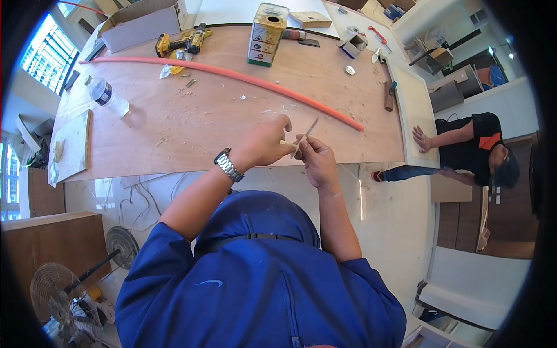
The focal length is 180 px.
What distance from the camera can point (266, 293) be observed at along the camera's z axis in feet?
0.567

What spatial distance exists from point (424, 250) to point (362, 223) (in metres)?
1.633

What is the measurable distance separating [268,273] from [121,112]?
0.748 m

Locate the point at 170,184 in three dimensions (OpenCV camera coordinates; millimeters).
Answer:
(-809, 73, 1265)

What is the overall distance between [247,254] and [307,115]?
566mm

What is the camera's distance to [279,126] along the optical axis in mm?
333

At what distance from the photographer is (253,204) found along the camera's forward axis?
35.2 cm

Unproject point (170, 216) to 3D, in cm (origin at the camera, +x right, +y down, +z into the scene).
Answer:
(-18.0, 7.2, 27.3)

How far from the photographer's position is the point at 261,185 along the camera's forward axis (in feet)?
4.536

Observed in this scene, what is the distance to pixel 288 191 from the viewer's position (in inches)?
57.19

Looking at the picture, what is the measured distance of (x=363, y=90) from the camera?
2.399ft

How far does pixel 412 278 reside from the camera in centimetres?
186.7

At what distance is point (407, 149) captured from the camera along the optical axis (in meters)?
0.746

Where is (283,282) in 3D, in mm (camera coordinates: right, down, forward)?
(14, 131, 192)

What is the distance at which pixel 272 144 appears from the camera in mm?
322

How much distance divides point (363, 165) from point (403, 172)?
1.390ft

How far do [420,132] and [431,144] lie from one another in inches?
4.47

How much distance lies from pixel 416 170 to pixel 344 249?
1.416 meters
